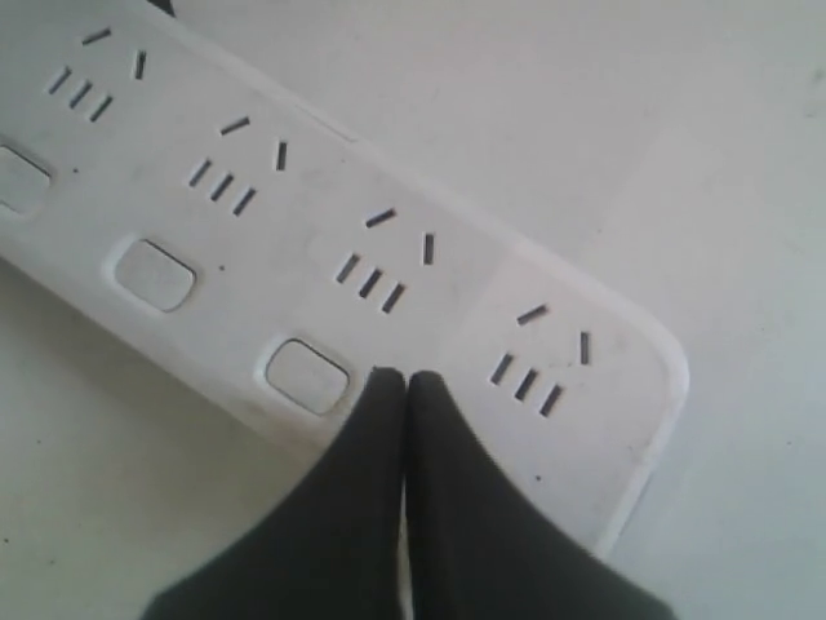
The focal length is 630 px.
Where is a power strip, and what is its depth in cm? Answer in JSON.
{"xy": [182, 199], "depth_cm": 14.3}
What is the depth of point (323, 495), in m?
0.084
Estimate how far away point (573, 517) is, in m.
0.126
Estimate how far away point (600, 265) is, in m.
0.174
